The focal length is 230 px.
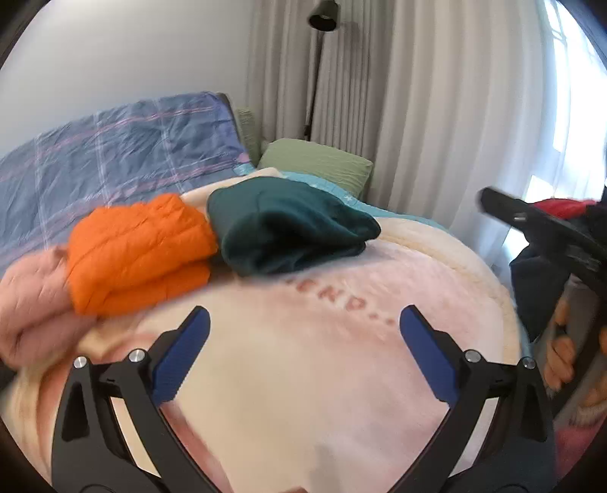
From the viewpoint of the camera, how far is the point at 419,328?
92 mm

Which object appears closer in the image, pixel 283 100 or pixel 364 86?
pixel 364 86

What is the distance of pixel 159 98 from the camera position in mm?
774

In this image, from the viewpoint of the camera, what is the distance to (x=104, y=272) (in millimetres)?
207

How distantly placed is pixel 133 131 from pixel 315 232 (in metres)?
0.940

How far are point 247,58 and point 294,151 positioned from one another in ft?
2.712

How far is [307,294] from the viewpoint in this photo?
0.280m

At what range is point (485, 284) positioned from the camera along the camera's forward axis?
0.338m

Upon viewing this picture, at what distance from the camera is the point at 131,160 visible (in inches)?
27.79

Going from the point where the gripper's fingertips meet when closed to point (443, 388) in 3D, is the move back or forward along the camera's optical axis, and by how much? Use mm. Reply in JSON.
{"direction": "back", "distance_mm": 67}

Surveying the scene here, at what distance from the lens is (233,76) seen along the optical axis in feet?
3.725

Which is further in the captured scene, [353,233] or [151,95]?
[151,95]

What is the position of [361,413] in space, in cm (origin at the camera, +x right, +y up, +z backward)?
(5.2, -14.9, -16.1)

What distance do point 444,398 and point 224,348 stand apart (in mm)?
213

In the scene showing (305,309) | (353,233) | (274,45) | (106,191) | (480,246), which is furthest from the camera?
(274,45)

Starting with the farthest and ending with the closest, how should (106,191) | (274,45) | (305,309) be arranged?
(274,45) → (106,191) → (305,309)

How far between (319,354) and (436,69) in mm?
1097

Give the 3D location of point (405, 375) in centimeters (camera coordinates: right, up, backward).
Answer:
(10.2, -12.9, -18.7)

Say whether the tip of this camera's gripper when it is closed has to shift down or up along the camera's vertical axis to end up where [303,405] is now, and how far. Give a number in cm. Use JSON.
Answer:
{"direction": "down", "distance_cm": 10.7}

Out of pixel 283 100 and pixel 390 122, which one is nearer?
pixel 390 122

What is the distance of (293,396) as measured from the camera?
0.177 meters

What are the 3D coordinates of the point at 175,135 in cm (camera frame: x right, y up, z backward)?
(-55.2, 47.6, -83.5)

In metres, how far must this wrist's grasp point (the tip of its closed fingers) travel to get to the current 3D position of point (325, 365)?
0.111

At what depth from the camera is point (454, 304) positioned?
27.7cm

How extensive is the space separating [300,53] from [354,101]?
449 millimetres

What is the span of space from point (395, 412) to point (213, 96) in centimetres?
131.3

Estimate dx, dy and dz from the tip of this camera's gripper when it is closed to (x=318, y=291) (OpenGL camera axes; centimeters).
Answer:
(2.0, -2.3, -15.4)
